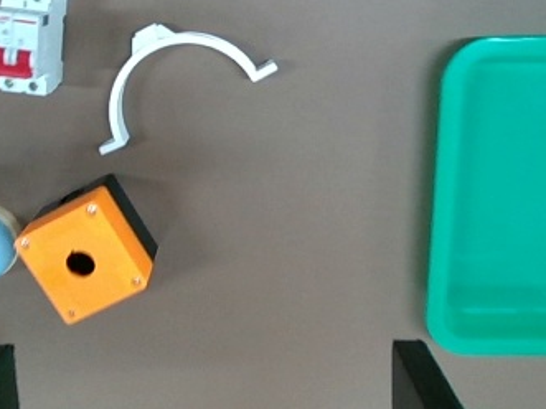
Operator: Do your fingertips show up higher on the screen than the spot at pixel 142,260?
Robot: nope
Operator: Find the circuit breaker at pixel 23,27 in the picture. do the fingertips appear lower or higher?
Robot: lower
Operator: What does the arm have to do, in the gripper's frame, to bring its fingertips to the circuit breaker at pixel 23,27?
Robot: left: 136 mm, up: 92 mm and forward: 278 mm
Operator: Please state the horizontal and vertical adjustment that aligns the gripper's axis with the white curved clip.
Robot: left: 54 mm and up: 86 mm
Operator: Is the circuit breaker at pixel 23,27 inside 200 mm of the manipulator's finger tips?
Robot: nope
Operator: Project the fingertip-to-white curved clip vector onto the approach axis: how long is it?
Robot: 326 mm
